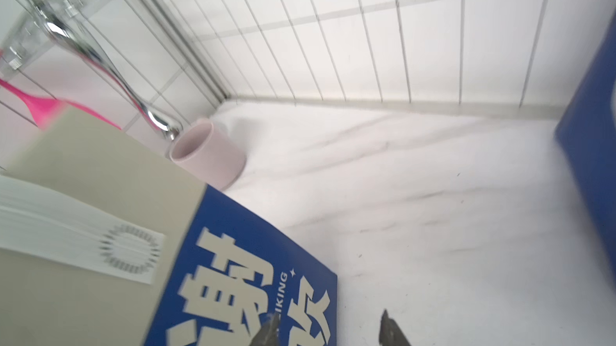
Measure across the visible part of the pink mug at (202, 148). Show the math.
True span: about 12.2 cm
Opposite edges: (182, 134), (238, 175)
Span in pixels = sqrt((238 - 182)^2 + (175 - 134)^2) = 69 px
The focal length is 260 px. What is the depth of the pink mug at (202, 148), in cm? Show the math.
Depth = focal length * true span / span in pixels = 260 * 12.2 / 69 = 46.0 cm
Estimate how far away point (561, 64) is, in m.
0.299
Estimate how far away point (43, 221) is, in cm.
10.9
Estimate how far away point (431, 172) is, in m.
0.339
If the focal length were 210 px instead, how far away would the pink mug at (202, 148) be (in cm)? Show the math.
Depth = focal length * true span / span in pixels = 210 * 12.2 / 69 = 37.1 cm
